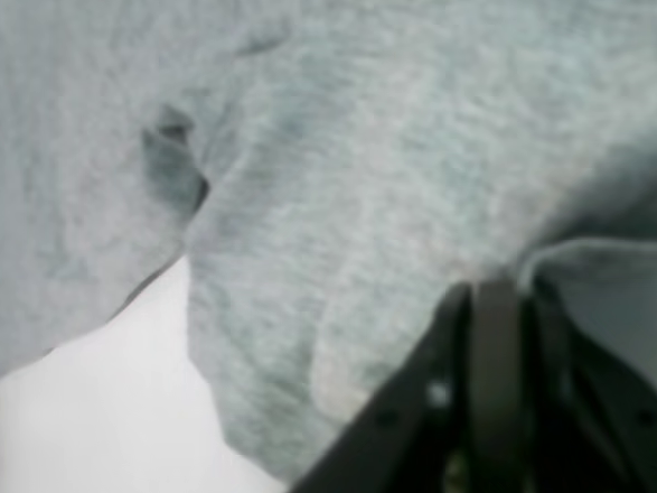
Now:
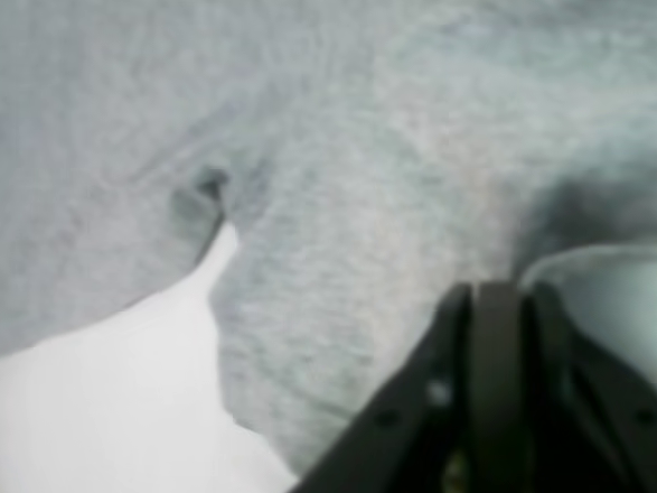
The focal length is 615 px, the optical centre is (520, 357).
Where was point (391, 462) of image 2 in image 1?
on the gripper
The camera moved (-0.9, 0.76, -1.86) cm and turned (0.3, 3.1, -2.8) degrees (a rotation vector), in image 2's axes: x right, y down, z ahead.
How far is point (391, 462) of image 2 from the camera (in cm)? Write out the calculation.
Match in image 1: it moves with the camera, so can't triangulate
Depth by eye: about 7.5 cm
